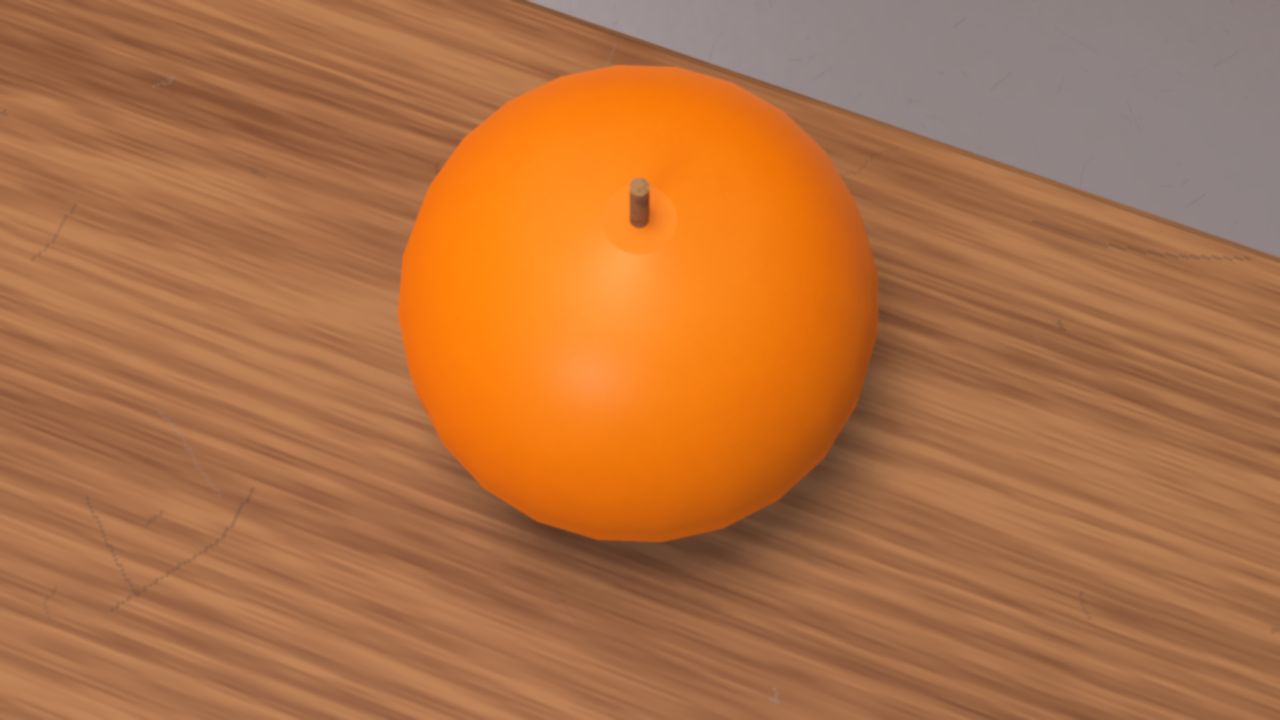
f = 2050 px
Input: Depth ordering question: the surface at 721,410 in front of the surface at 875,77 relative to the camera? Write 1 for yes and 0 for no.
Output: 1
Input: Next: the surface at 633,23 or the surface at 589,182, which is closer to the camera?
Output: the surface at 589,182
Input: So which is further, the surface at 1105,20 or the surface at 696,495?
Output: the surface at 1105,20
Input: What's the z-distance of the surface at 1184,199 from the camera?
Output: 98.9 cm
